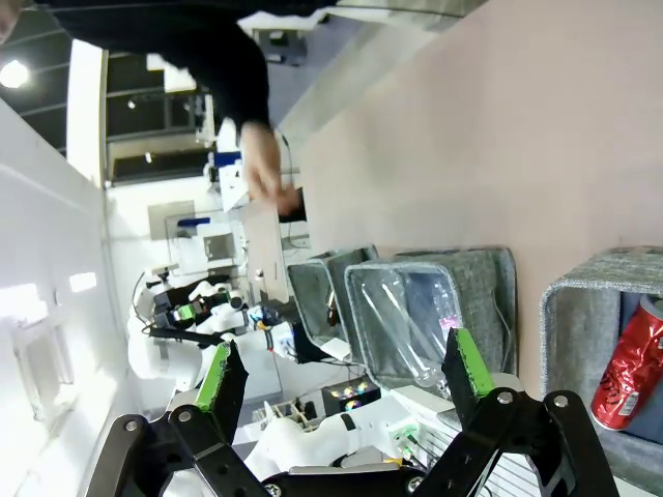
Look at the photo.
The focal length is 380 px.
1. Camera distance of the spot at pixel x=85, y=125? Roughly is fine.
427 centimeters.
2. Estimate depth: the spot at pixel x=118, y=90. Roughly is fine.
467 centimeters.
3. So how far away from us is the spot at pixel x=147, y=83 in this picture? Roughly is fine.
480 centimeters.
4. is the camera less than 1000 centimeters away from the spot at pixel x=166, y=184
Yes.
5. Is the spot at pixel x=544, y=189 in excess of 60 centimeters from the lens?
No.
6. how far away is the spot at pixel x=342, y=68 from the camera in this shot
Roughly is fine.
261 centimeters.
